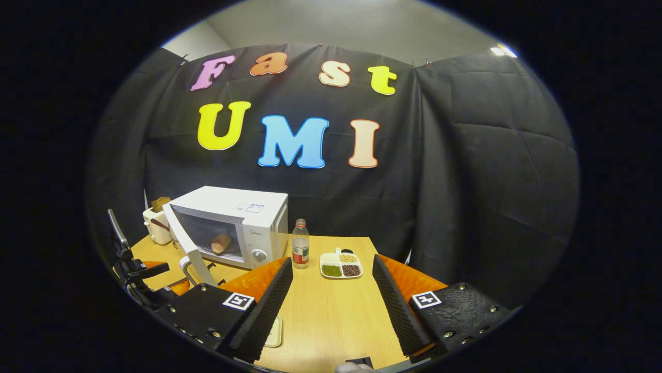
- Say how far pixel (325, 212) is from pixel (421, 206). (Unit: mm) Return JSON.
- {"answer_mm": 523}
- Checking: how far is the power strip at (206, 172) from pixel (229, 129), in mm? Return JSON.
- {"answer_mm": null}
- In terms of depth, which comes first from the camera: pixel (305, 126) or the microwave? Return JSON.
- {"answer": "microwave"}
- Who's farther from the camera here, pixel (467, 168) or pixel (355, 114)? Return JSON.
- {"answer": "pixel (355, 114)"}
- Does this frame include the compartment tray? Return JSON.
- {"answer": true}
